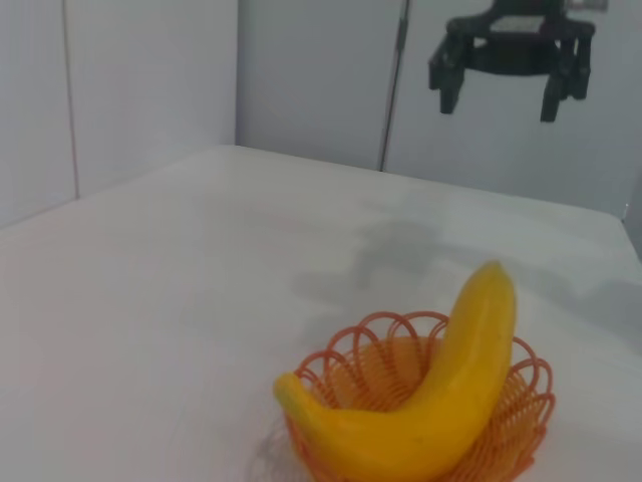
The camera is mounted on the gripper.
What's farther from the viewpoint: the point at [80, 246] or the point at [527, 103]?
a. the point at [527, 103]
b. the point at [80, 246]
a. the point at [527, 103]
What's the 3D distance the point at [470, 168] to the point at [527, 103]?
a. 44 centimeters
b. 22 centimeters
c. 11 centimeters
c. 11 centimeters
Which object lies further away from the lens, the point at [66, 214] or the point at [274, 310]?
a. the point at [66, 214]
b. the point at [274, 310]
a. the point at [66, 214]
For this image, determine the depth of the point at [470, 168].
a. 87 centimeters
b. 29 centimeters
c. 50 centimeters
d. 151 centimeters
a. 87 centimeters
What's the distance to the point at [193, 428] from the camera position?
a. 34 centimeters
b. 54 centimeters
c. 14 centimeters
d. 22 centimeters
a. 34 centimeters
